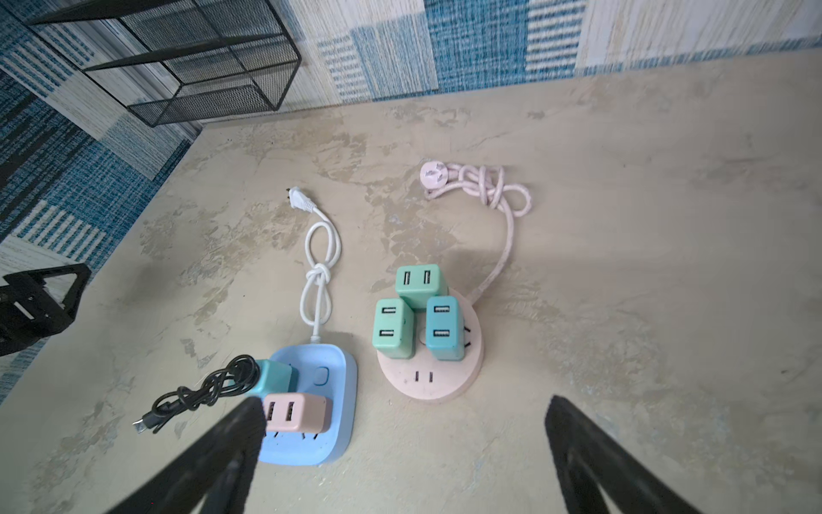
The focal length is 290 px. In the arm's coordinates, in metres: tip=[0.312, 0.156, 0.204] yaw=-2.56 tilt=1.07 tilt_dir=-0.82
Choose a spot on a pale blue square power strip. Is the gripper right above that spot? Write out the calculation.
Pale blue square power strip: pixel (323, 366)
Spot straight below the gripper: (468, 440)
Gap right in the image ≈ -0.131 m
Gap up in the image ≈ 0.060 m
Image right, in the arm's axes = (cos(yaw), sin(yaw)) = (cos(-2.56), sin(-2.56)) = (-0.836, -0.549)
Image up, in the arm's axes = (-sin(yaw), cos(yaw)) = (0.549, -0.836)
Move = gap right × image right + gap up × image up = -0.131 × (-0.836, -0.549) + 0.060 × (0.549, -0.836) = (0.142, 0.022) m
New position = tip + move = (0.312, 0.156) + (0.142, 0.022) = (0.454, 0.178) m
Length of the move = √(0.142² + 0.022²) = 0.144 m
Lined up (within 0.02 m)? 0.144 ≥ 0.02, so no
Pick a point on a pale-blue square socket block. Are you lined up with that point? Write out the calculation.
Pale-blue square socket block: pixel (443, 315)
Spot straight below the gripper: (468, 440)
Gap right in the image ≈ -0.002 m
Gap up in the image ≈ 0.077 m
Image right, in the arm's axes = (cos(yaw), sin(yaw)) = (cos(-2.56), sin(-2.56)) = (-0.836, -0.549)
Image up, in the arm's axes = (-sin(yaw), cos(yaw)) = (0.549, -0.836)
Move = gap right × image right + gap up × image up = -0.002 × (-0.836, -0.549) + 0.077 × (0.549, -0.836) = (0.044, -0.063) m
New position = tip + move = (0.312, 0.156) + (0.044, -0.063) = (0.356, 0.093) m
Length of the move = √(0.044² + (-0.063)²) = 0.077 m
Lined up (within 0.02 m)? 0.077 ≥ 0.02, so no
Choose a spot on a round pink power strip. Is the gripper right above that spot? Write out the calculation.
Round pink power strip: pixel (429, 379)
Spot straight below the gripper: (468, 440)
Gap right in the image ≈ -0.026 m
Gap up in the image ≈ 0.042 m
Image right, in the arm's axes = (cos(yaw), sin(yaw)) = (cos(-2.56), sin(-2.56)) = (-0.836, -0.549)
Image up, in the arm's axes = (-sin(yaw), cos(yaw)) = (0.549, -0.836)
Move = gap right × image right + gap up × image up = -0.026 × (-0.836, -0.549) + 0.042 × (0.549, -0.836) = (0.045, -0.021) m
New position = tip + move = (0.312, 0.156) + (0.045, -0.021) = (0.357, 0.135) m
Length of the move = √(0.045² + (-0.021)²) = 0.050 m
Lined up (within 0.02 m)? 0.050 ≥ 0.02, so no
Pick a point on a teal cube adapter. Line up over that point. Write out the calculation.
Teal cube adapter: pixel (421, 281)
Spot straight below the gripper: (468, 440)
Gap right in the image ≈ -0.019 m
Gap up in the image ≈ 0.107 m
Image right, in the arm's axes = (cos(yaw), sin(yaw)) = (cos(-2.56), sin(-2.56)) = (-0.836, -0.549)
Image up, in the arm's axes = (-sin(yaw), cos(yaw)) = (0.549, -0.836)
Move = gap right × image right + gap up × image up = -0.019 × (-0.836, -0.549) + 0.107 × (0.549, -0.836) = (0.075, -0.079) m
New position = tip + move = (0.312, 0.156) + (0.075, -0.079) = (0.387, 0.077) m
Length of the move = √(0.075² + (-0.079)²) = 0.109 m
Lined up before the move (within 0.02 m)? 0.109 ≥ 0.02, so no
